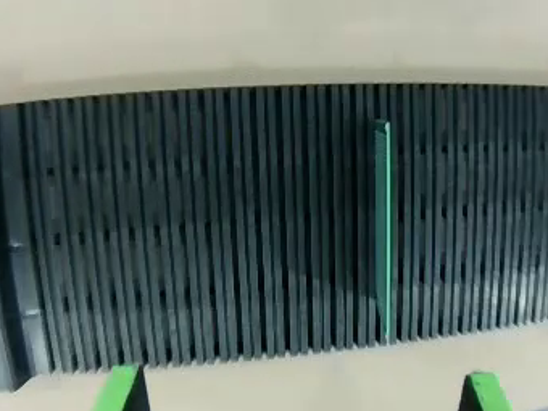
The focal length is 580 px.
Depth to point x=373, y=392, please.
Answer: 41.5cm
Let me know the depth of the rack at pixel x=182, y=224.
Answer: 35.7cm
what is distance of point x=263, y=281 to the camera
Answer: 36.9cm
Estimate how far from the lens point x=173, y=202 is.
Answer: 35.0cm
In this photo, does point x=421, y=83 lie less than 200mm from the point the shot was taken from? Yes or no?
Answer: no
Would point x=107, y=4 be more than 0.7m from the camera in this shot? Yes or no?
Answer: no
